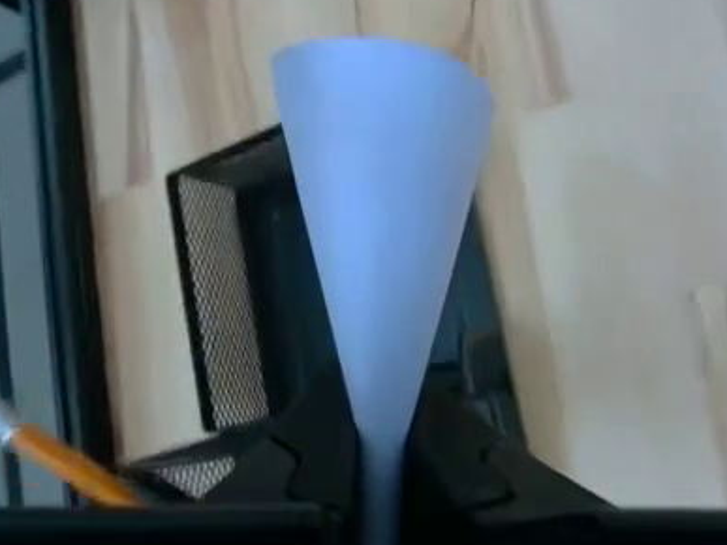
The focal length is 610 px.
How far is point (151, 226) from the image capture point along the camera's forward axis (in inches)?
12.00

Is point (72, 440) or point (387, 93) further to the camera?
point (72, 440)

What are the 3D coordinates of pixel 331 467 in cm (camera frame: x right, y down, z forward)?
(-0.4, 2.1, 6.6)

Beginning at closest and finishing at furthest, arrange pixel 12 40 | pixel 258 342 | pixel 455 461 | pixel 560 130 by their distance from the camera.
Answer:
1. pixel 455 461
2. pixel 560 130
3. pixel 258 342
4. pixel 12 40

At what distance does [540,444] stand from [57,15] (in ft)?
1.091

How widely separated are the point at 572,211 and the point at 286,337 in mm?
126

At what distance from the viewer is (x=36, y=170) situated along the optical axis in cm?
31.7

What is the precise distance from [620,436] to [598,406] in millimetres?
12

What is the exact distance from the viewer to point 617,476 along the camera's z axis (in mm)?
207

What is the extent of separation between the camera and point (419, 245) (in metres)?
0.081

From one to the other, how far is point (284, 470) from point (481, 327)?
16.7cm

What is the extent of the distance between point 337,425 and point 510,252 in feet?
0.528

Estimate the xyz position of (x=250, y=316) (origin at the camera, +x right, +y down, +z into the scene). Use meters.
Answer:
(-0.050, 0.019, 0.262)

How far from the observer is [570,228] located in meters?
0.217

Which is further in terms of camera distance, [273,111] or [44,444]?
[273,111]

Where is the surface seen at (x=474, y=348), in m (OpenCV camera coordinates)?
(0.039, 0.027, 0.222)

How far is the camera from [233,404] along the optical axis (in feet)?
0.781

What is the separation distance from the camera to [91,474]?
0.161m

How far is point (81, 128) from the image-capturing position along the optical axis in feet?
1.087

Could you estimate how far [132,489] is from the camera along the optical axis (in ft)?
0.542

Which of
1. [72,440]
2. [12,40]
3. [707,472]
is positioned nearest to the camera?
[707,472]

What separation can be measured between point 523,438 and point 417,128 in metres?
0.167

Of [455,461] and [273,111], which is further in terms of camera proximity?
[273,111]
